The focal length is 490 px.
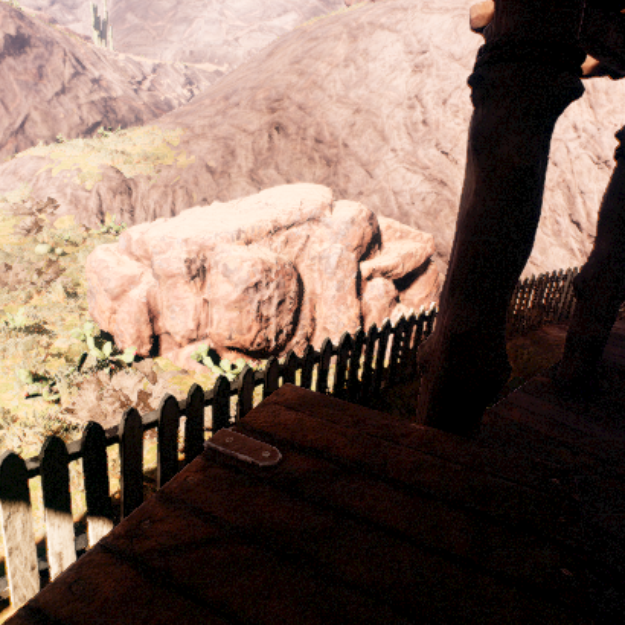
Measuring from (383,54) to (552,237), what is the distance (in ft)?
26.1

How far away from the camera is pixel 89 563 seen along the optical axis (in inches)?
38.5

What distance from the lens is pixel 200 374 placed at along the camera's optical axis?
5735 mm

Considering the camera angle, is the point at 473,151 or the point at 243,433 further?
the point at 473,151

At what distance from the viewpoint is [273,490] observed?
4.15ft

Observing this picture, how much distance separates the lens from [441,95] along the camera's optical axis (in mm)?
13684

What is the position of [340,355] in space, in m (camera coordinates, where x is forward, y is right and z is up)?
(4.74, 0.25, -0.42)

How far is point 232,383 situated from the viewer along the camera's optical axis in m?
3.83

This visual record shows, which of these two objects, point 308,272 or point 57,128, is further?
point 57,128

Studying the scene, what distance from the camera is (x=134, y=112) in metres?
30.3

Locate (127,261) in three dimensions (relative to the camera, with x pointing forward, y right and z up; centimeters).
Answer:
(613, -241, 66)

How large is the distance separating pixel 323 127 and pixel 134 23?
51.6 meters

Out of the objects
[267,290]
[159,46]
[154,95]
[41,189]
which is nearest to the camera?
[267,290]

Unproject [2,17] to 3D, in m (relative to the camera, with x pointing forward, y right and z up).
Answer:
(27.20, -18.26, 17.29)

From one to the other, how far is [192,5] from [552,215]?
53779mm

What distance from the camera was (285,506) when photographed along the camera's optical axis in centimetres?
121

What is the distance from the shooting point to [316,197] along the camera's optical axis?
6846mm

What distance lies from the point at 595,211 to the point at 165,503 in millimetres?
13048

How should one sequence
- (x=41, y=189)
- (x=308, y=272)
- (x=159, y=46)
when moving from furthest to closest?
(x=159, y=46), (x=41, y=189), (x=308, y=272)

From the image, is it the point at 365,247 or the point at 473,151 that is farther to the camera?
the point at 365,247

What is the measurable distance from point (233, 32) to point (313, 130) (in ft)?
142

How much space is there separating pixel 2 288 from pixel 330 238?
535 cm

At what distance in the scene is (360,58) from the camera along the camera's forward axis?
1562 cm
